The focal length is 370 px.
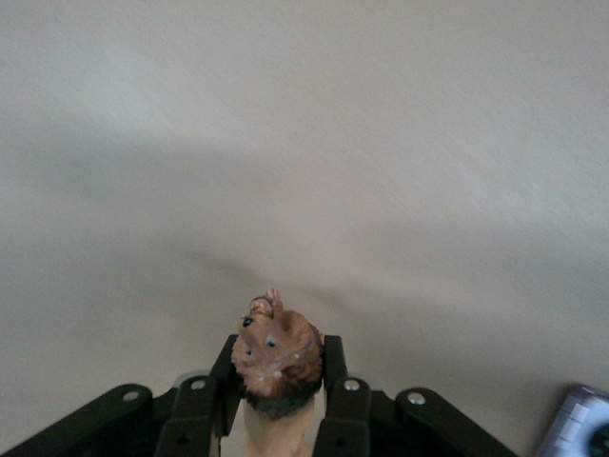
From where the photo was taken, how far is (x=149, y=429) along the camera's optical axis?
0.106 metres

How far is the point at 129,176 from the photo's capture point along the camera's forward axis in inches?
8.77

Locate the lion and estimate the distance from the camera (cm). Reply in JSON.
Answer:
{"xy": [276, 356], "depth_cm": 12.6}

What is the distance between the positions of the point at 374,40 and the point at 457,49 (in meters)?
0.044

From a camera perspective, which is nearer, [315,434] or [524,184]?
[524,184]

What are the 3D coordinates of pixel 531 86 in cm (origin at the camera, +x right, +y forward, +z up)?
(11.9, 19.4, 7.8)

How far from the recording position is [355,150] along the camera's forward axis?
20.8cm

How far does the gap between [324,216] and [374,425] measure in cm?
12.7

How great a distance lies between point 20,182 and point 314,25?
0.669 ft

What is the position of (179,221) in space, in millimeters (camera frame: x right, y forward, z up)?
(-78, 224, 7)

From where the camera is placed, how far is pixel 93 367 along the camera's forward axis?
24.4cm

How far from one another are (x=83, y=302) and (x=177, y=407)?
0.169 metres

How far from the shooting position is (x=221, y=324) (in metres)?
0.231

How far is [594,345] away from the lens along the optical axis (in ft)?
0.692

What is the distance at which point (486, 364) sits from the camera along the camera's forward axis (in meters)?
0.218

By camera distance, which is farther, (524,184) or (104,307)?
(104,307)

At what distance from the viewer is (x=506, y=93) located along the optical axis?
0.196 metres
